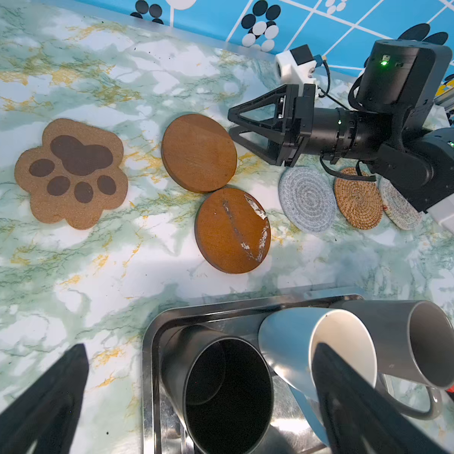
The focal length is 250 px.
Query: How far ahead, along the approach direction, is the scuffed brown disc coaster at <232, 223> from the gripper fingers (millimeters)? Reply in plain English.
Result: Depth-wise, along the approach, the scuffed brown disc coaster at <232, 223> lies in front of the fingers by 236 mm.
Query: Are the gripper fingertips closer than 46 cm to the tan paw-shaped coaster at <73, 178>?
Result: Yes
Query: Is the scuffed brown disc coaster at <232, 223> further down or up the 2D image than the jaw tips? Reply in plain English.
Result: The scuffed brown disc coaster at <232, 223> is further up in the 2D image.
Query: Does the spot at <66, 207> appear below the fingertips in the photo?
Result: No.
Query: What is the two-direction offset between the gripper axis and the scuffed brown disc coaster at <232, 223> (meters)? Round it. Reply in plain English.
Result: In the tool frame, pointing the fingers straight at the scuffed brown disc coaster at <232, 223> calls for a shift of 0.05 m to the right and 0.08 m down.
